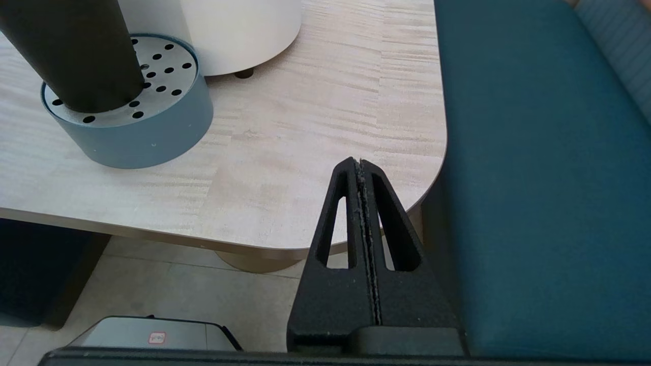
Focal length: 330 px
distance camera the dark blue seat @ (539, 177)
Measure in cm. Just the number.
66.5
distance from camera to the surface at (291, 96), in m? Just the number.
0.332
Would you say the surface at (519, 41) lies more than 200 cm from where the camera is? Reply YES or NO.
NO
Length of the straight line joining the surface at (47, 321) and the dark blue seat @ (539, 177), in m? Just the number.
1.243
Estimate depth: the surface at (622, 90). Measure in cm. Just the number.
83.1
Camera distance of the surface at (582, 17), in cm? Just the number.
102.9
